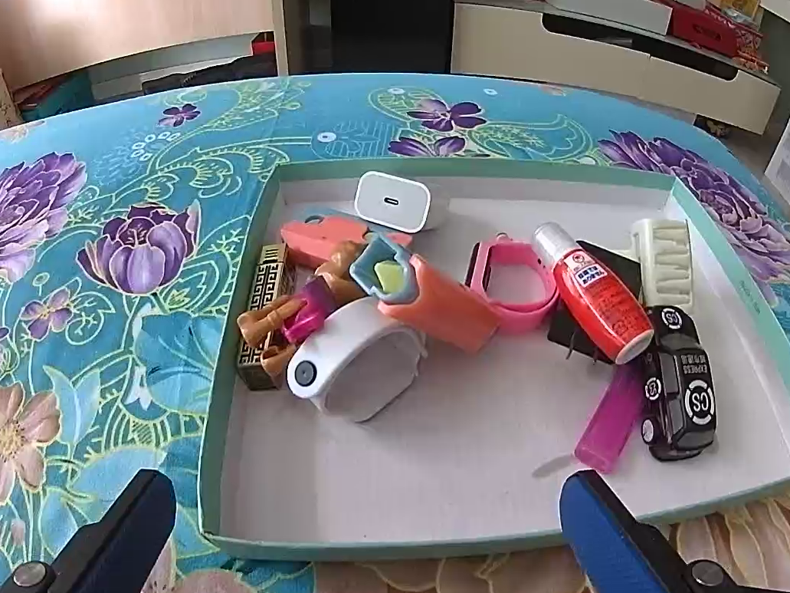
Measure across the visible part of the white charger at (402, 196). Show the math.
Actual size ≈ 2.8 cm
Edge pixels: (395, 228), (407, 178)
Size in the image = √((407 - 395)² + (228 - 178)²) = 51 px
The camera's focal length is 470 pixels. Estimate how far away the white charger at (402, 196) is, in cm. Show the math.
Depth = focal length · actual size / size in the image = 470 · 2.8 / 51 = 25.8 cm
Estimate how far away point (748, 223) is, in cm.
29.1
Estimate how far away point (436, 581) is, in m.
0.16
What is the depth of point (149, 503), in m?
0.09
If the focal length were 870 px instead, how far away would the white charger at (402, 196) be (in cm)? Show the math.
Depth = focal length · actual size / size in the image = 870 · 2.8 / 51 = 47.8 cm
